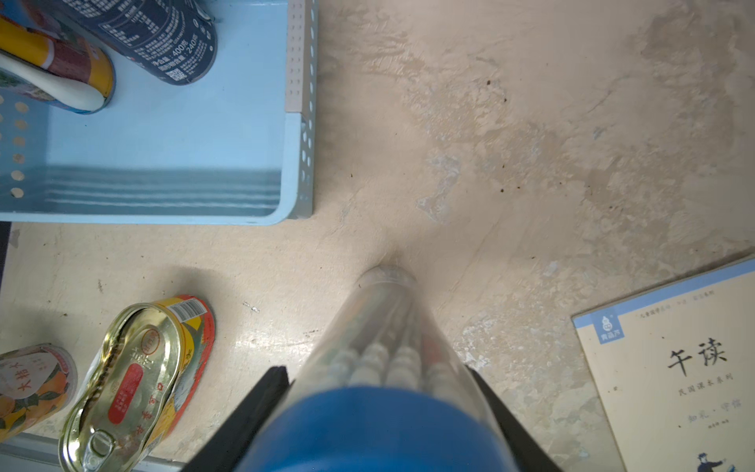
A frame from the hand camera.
**Euclidean distance, fingertips → the dark can located at (161, 33)?**
Looks like 282 millimetres.

**Along the tool's pointing axis, how far past the tip is the basket located at (197, 153)?**
198 millimetres forward.

**The basket located at (197, 153): how far above or below the gripper axis, as the wrist camera sees it?**
Should be 38 millimetres up.

